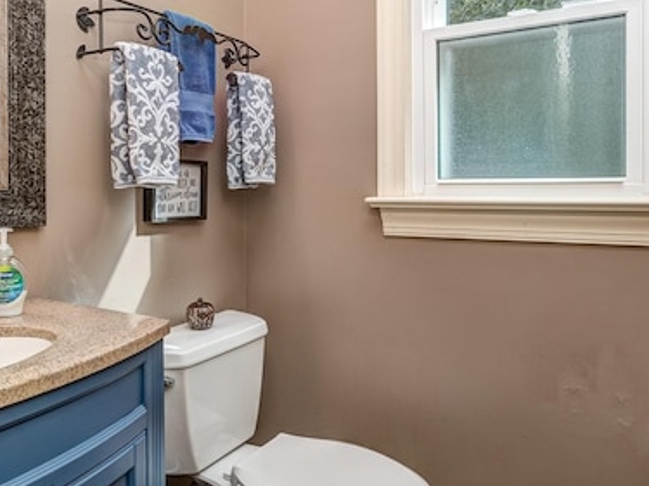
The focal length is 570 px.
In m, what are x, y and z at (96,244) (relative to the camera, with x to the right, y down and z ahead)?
(-0.60, 0.00, 1.44)

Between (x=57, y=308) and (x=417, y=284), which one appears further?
(x=417, y=284)

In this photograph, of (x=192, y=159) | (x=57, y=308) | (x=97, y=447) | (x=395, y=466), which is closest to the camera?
(x=97, y=447)

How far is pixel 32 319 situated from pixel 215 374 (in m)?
0.56

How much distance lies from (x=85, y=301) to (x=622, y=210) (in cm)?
135

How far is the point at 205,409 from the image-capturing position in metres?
1.51

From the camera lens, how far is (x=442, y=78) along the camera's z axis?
5.51 ft

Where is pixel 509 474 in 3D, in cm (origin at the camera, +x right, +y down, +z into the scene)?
(50, 63, 162)

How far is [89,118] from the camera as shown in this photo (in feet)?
4.60

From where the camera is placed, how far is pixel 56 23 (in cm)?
130

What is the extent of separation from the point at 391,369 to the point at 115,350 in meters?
1.04

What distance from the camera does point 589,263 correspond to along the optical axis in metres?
1.49

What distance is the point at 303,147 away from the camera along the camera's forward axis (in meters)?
1.85

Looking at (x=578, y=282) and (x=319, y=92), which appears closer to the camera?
(x=578, y=282)

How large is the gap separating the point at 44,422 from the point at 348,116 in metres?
1.27

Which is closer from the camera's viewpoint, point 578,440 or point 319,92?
point 578,440

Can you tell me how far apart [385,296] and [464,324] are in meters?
0.25

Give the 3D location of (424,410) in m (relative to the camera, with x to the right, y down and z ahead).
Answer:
(0.29, 0.49, 1.73)

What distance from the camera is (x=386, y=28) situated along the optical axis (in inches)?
65.7

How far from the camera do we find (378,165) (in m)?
1.73

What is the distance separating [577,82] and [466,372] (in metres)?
0.85

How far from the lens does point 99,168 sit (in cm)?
144

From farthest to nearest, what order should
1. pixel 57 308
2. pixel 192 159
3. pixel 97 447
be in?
pixel 192 159
pixel 57 308
pixel 97 447
